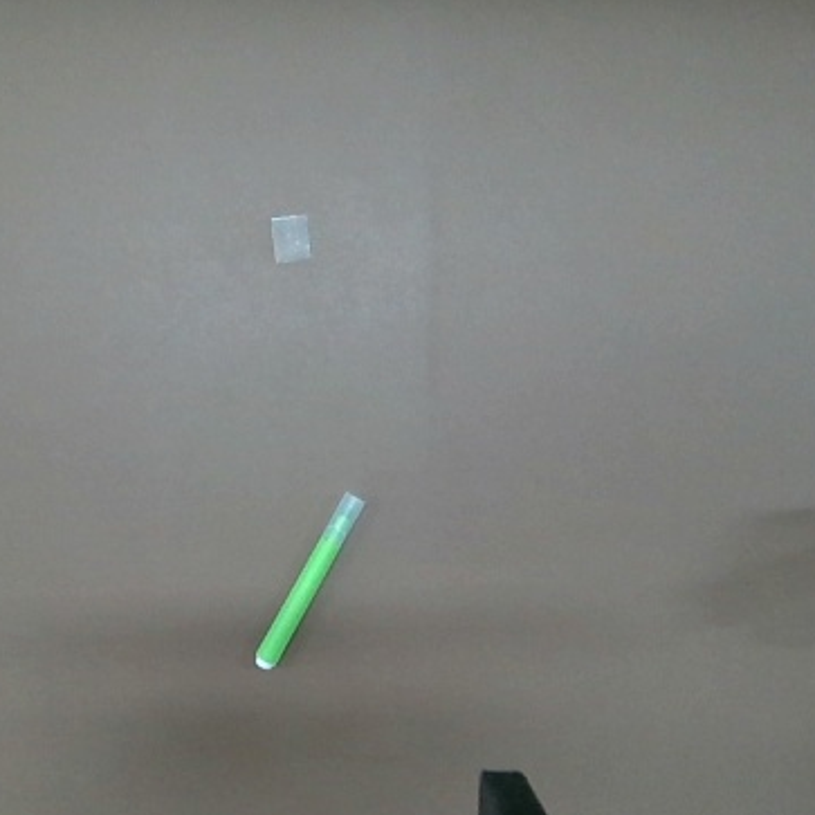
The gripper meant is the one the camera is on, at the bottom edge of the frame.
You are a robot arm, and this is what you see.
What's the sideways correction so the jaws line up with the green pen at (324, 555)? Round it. 4 cm right
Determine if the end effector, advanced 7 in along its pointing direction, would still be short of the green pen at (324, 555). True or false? true
